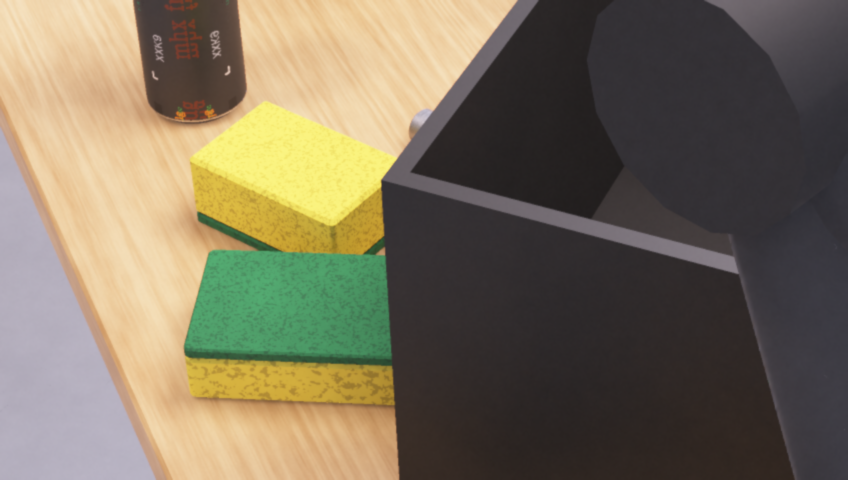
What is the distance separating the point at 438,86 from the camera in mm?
1126

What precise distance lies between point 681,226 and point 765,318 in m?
0.413

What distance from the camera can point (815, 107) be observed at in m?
0.548

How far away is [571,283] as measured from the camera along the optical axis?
0.782m

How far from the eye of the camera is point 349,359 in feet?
3.032

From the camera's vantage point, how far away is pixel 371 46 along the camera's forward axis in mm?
1157

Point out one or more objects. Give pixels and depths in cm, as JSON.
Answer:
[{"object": "sponge", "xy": [291, 328], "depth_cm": 93.8}]

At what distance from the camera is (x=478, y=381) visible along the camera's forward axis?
83.6 cm

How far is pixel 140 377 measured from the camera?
962 mm

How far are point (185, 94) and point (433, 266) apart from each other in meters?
0.322

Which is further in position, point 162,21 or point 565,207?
point 162,21

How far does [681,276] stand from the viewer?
2.480 feet

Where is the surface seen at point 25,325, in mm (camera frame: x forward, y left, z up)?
(2093, 393, -84)

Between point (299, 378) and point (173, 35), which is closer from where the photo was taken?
point (299, 378)

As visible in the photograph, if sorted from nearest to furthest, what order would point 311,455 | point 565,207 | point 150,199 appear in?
point 311,455, point 565,207, point 150,199

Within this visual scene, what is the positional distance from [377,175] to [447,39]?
178mm

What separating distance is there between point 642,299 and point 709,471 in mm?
83

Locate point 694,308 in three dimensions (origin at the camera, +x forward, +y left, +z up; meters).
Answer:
(0.763, -0.097, -0.025)
